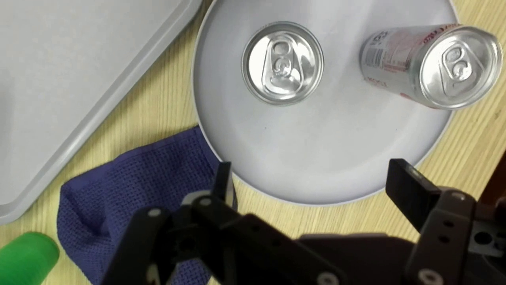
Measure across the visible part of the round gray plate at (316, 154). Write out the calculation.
Physical size ≈ 22.7 cm
Opposite edges: (195, 102), (413, 102)
Size in pixels = 413 - 195 = 218 px
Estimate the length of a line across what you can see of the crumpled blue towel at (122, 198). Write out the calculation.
Physical size ≈ 20.6 cm
Opposite edges: (64, 249), (201, 131)
Size in pixels = √((201 - 64)² + (249 - 131)²) = 181 px
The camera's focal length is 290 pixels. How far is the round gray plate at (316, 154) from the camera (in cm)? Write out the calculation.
Distance = focal length · physical size / size in pixels = 290 · 22.7 / 218 = 30.2 cm
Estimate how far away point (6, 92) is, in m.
0.309
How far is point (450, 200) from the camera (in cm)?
10.7
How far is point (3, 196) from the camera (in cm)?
35.0
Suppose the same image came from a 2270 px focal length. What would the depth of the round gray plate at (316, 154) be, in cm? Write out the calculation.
Distance = focal length · physical size / size in pixels = 2270 · 22.7 / 218 = 236.4 cm
